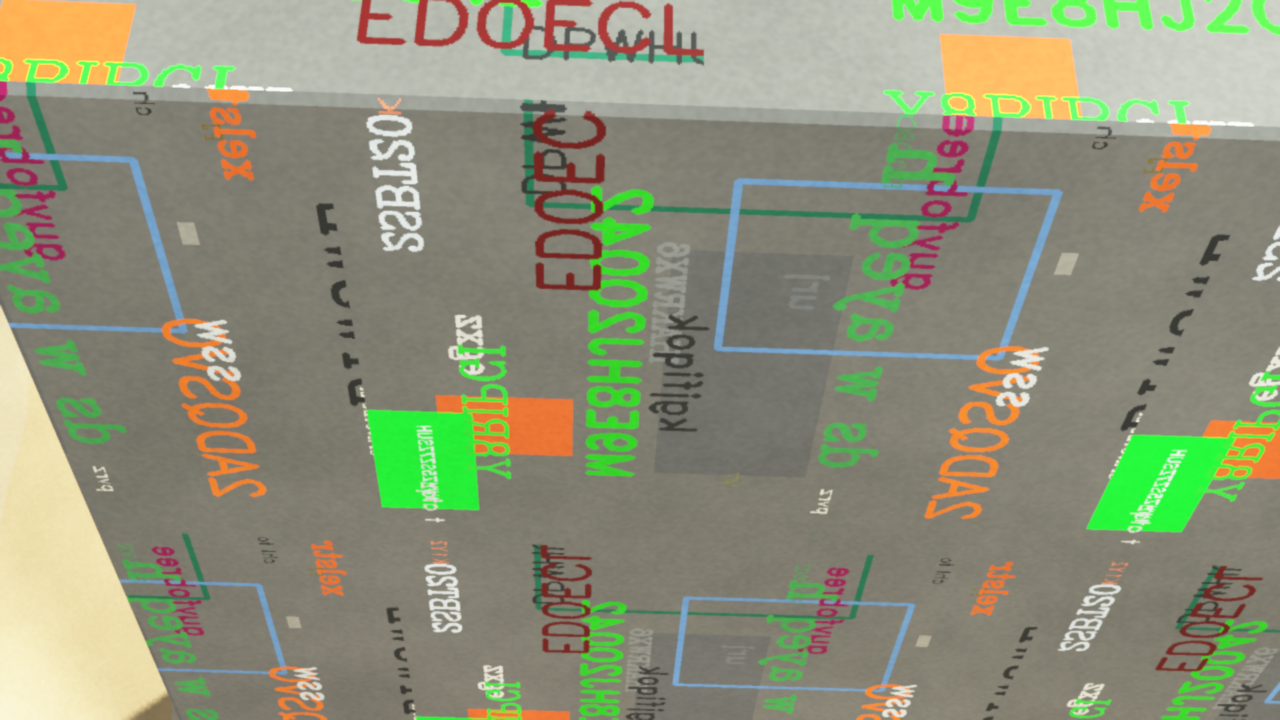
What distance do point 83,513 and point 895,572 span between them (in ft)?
0.698

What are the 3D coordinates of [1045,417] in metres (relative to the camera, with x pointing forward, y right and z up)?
(0.186, 0.041, -0.006)

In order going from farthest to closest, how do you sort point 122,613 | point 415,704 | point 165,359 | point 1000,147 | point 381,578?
point 122,613, point 415,704, point 381,578, point 165,359, point 1000,147

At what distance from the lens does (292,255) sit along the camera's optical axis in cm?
16.5

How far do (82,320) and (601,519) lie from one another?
6.1 cm

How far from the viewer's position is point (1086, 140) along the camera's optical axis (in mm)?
150

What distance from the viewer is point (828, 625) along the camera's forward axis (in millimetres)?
226

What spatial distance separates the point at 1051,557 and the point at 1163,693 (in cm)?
4.3

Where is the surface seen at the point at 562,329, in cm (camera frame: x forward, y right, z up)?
(17.4, -0.7, 0.3)

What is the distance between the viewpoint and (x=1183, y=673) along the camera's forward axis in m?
0.236

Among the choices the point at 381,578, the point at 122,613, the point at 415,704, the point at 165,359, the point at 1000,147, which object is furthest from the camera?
the point at 122,613

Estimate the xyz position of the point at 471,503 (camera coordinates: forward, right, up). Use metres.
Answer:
(0.202, -0.018, -0.016)

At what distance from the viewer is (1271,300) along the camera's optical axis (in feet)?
0.552

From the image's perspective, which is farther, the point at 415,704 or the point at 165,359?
the point at 415,704

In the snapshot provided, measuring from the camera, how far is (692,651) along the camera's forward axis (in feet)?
0.762

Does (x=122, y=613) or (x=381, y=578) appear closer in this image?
(x=381, y=578)

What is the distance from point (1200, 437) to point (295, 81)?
0.323 ft

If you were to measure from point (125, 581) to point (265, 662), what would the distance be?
0.026m

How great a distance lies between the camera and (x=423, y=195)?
0.158 meters

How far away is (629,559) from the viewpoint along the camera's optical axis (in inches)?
8.35

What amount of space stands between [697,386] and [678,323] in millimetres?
11

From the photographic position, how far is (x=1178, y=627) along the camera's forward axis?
225 millimetres
